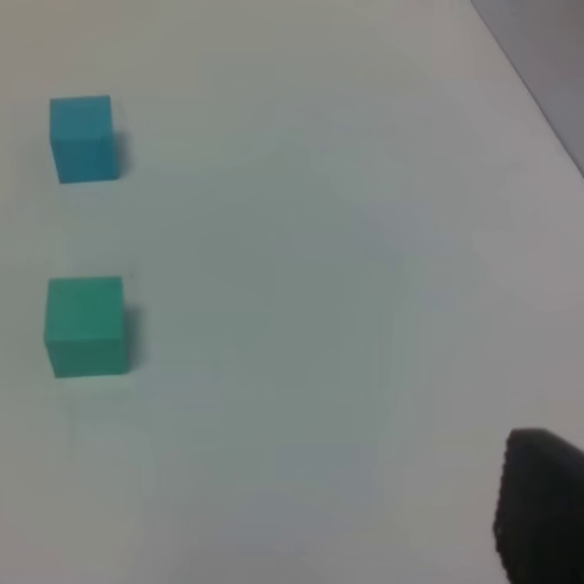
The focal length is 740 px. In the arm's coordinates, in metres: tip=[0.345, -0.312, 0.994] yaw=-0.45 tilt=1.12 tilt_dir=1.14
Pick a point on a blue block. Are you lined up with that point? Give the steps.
Blue block: at (79, 136)
Spot straight below the gripper: below the image
Offset right in the image ≈ -0.076 m
Offset up in the image ≈ 0.331 m
Image right, in the arm's axes = (cos(yaw), sin(yaw)) = (cos(-0.45), sin(-0.45)) = (0.900, -0.435)
Image up, in the arm's axes = (-sin(yaw), cos(yaw)) = (0.435, 0.900)
Move = offset right × image right + offset up × image up = -0.076 × (0.900, -0.435) + 0.331 × (0.435, 0.900) = (0.076, 0.331) m
Goal = tip + move = (0.345, -0.312) + (0.076, 0.331) = (0.421, 0.019) m
Length of the move = √(0.076² + 0.331²) = 0.340 m
Lined up (within 0.02 m)? 0.340 ≥ 0.02, so no
